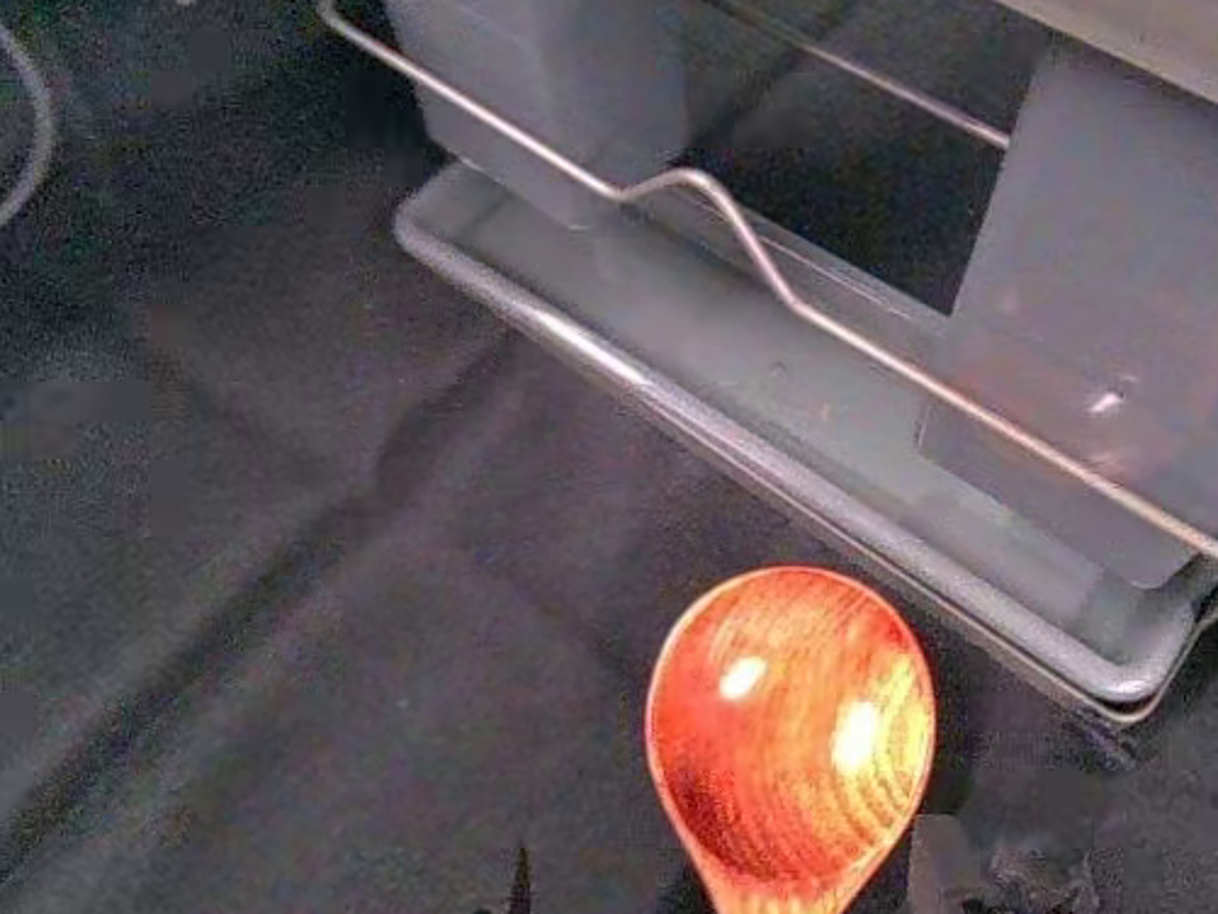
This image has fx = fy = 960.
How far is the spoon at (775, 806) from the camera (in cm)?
19.7
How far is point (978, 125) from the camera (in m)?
0.199
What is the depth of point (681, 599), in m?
0.239
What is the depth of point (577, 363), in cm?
26.0
